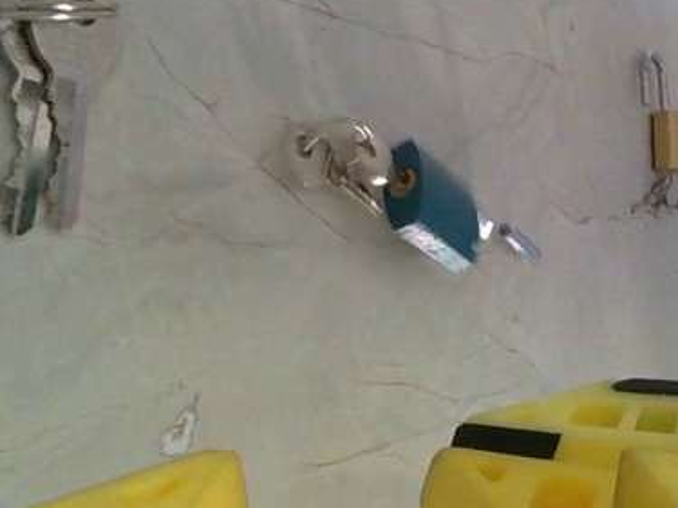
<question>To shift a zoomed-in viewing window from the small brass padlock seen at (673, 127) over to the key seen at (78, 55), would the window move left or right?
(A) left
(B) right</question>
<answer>(A) left</answer>
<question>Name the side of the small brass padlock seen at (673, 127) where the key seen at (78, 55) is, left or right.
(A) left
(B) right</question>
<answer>(A) left</answer>
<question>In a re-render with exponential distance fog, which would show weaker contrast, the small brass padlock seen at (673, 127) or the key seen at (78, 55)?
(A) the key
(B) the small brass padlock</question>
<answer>(B) the small brass padlock</answer>
